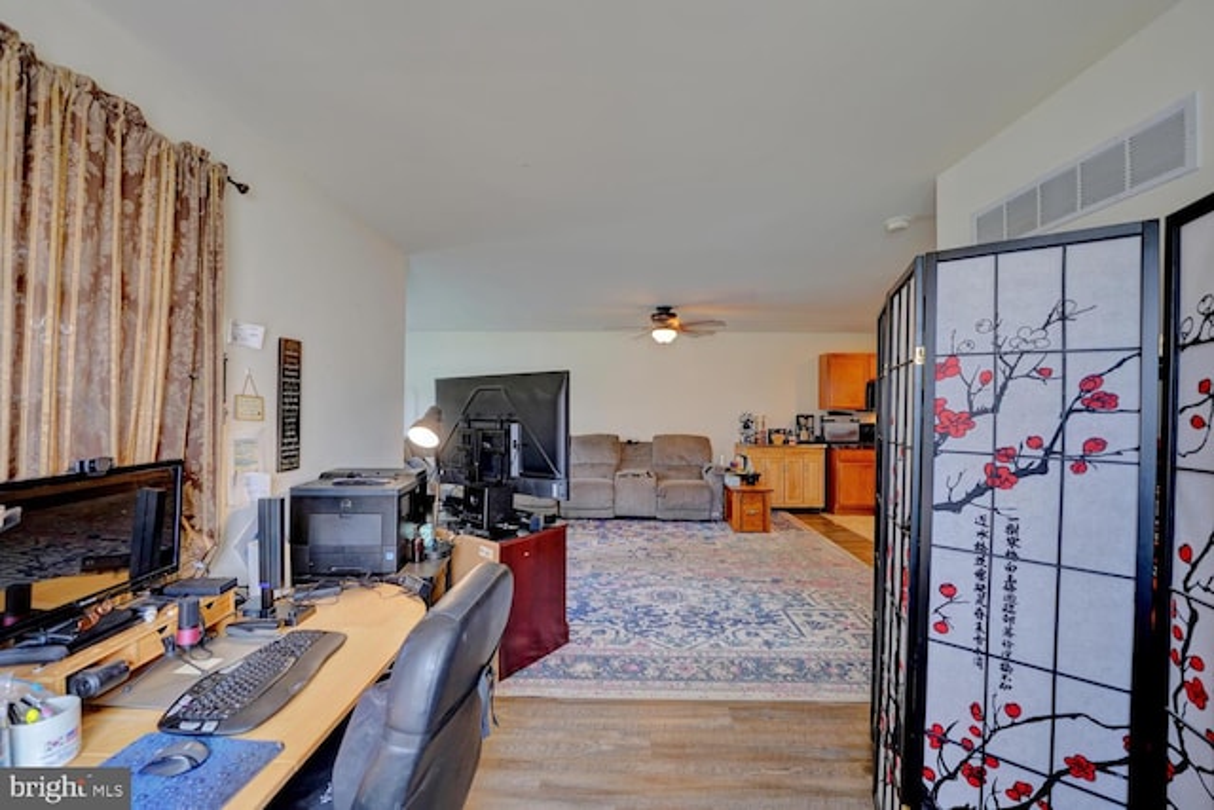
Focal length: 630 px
Input: Is the printer at less than 0.9 m from the camera? Answer yes or no.
Output: no
Input: What's the z-distance of pixel (129, 52) from the camera in meters? Tell me briefly.
Output: It's about 1.42 m away.
Input: Does the air vent appear deeper in the image than the desk lamp? Answer yes or no.
Output: no
Input: Need to know the nearer one: pixel (73, 494) or pixel (141, 52). Tell me briefly.
Output: Looks like pixel (73, 494).
Input: Say how far the printer @ (353, 520) is from the computer keyboard @ (251, 685). (Unit: meters) Tell me briefly.
Output: Looks like 0.65 m.
Input: What is the distance between the camera and the computer keyboard in meters? Tell me briefly.
Output: Roughly 1.19 m.
